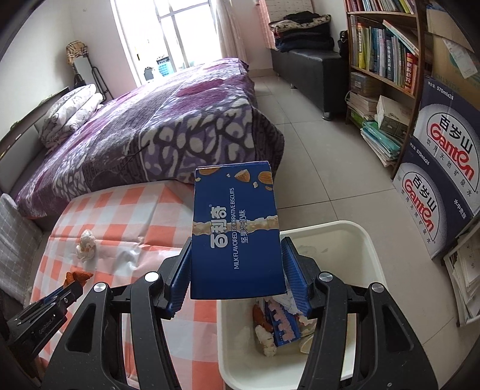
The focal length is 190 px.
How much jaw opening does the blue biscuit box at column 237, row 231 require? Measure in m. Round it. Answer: Just about 0.05 m.
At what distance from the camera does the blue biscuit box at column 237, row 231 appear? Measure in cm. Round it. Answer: 11 cm or so.
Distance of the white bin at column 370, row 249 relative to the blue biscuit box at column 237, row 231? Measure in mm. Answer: That's roughly 218 mm.
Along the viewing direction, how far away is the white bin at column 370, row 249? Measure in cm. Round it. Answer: 21 cm or so.
